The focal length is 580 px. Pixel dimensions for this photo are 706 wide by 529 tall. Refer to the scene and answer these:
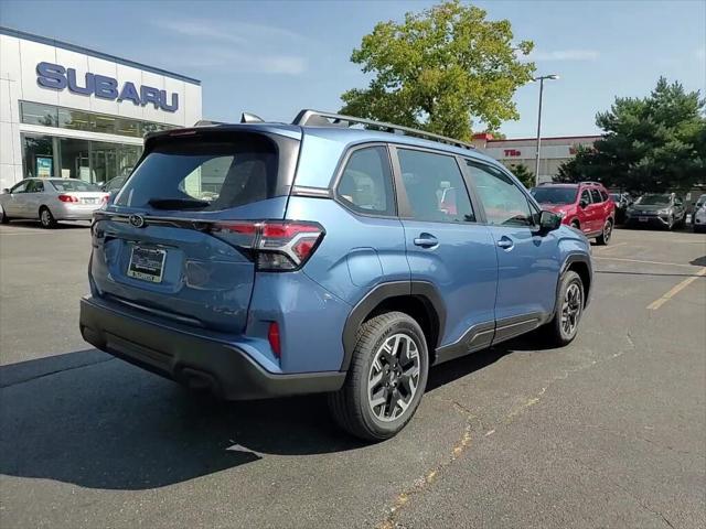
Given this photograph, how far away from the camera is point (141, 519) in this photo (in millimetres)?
2656

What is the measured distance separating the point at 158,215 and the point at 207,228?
464 millimetres

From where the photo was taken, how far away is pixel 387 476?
10.2 ft

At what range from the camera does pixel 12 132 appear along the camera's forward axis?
2147 cm

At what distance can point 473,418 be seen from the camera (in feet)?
12.9

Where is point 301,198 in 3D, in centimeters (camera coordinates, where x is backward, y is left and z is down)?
(-299, 26, -34)

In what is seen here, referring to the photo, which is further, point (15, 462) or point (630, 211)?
point (630, 211)

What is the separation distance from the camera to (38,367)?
4.63 meters

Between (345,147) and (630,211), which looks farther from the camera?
(630,211)

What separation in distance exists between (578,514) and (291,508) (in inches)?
54.7

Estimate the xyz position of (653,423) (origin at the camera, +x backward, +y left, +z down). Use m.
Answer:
(-3.94, -2.04, 1.08)

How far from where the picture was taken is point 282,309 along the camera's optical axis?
9.35ft

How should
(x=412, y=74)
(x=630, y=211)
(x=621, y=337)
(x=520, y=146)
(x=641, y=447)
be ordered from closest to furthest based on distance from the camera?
(x=641, y=447) < (x=621, y=337) < (x=630, y=211) < (x=412, y=74) < (x=520, y=146)

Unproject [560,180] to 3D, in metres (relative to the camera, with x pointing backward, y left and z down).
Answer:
(-38.66, -13.86, -5.62)

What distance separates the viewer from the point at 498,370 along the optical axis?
4965 mm

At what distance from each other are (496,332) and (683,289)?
6.64 meters

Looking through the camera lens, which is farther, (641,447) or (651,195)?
(651,195)

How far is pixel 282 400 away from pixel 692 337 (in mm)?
4713

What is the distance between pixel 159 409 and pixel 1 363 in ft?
5.77

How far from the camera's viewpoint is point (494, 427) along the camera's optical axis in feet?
12.4

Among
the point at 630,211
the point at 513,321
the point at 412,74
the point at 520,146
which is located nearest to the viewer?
the point at 513,321

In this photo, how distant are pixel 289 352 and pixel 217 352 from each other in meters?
0.35

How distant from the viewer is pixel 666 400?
4375 mm
